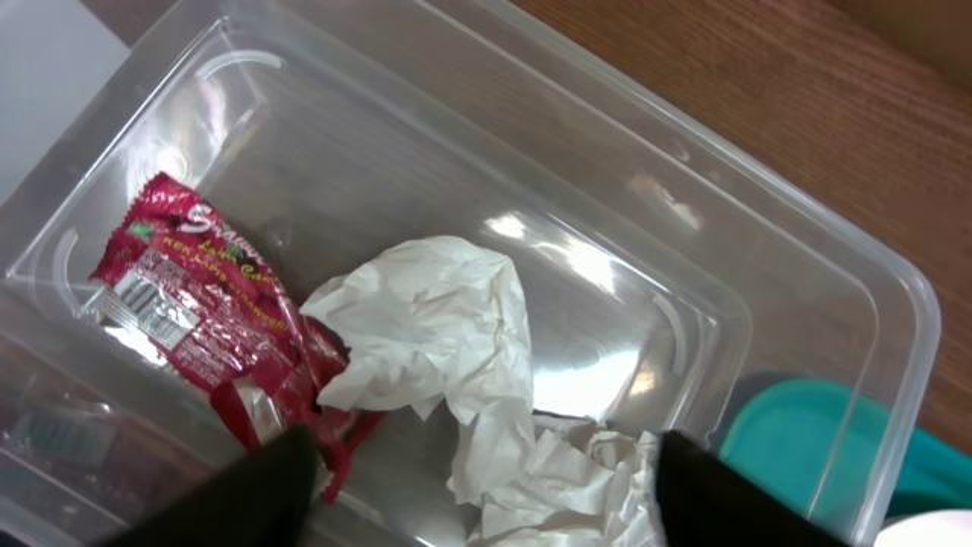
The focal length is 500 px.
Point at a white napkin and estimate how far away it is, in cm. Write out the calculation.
Location: (422, 310)
Endpoints: (320, 395), (529, 356)
Size in pixels = sqrt((529 - 320)**2 + (395 - 356)**2) = 213 px
Real size ~ 8.7 cm
Distance = focal length * real size / size in pixels = 500 * 8.7 / 213 = 20.4 cm
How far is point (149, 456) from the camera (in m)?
0.211
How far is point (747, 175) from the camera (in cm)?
15.2
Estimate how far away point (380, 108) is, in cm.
24.8
